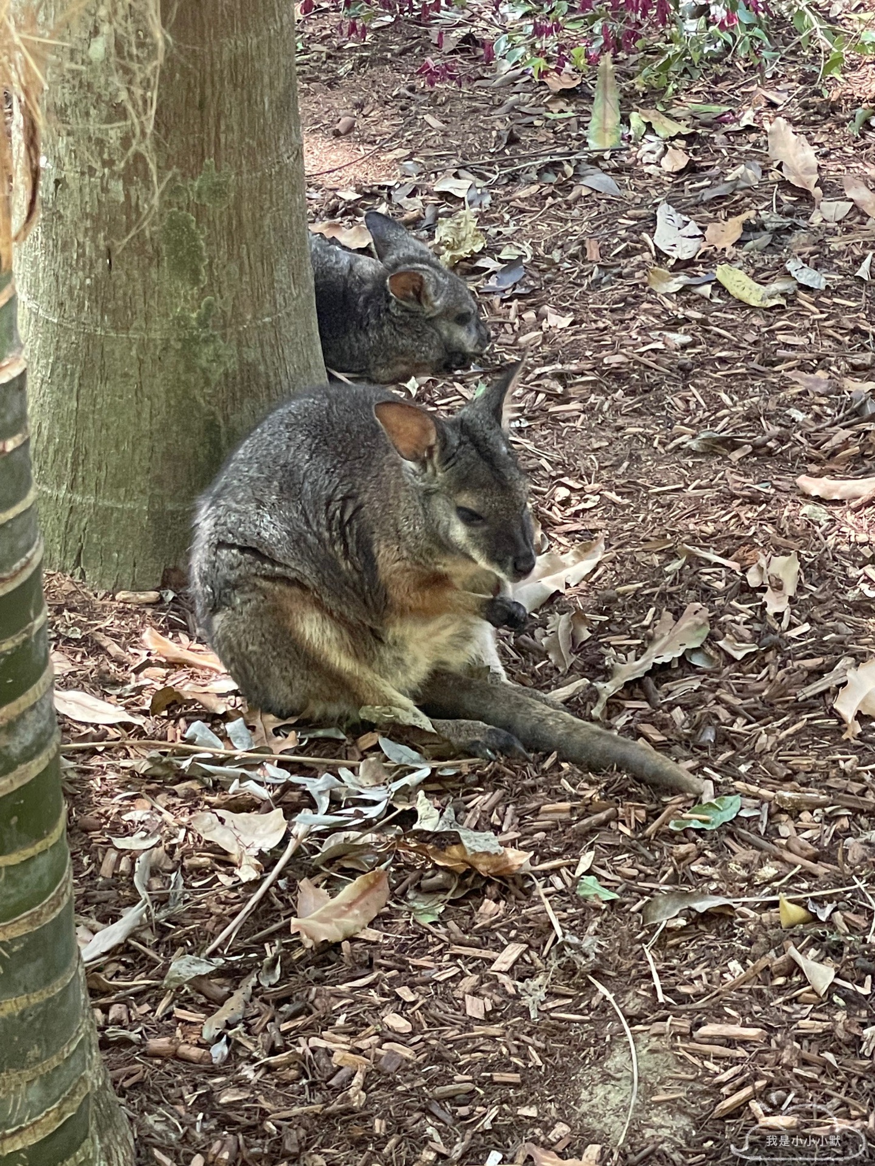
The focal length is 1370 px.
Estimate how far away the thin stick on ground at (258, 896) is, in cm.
340.4
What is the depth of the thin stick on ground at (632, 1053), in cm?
290.6
